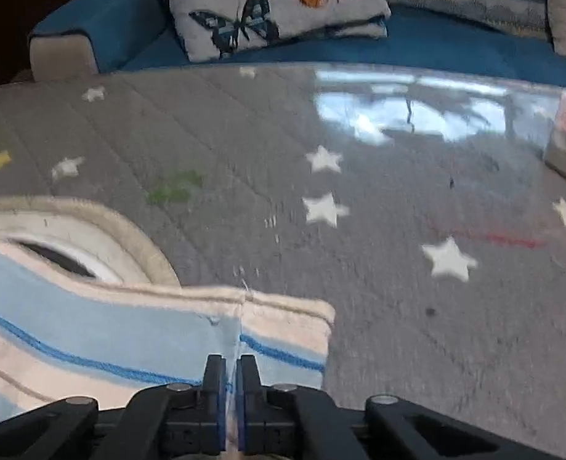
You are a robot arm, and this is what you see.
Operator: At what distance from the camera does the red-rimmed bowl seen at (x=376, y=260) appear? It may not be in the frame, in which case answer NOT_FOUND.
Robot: NOT_FOUND
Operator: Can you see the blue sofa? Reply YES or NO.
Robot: YES
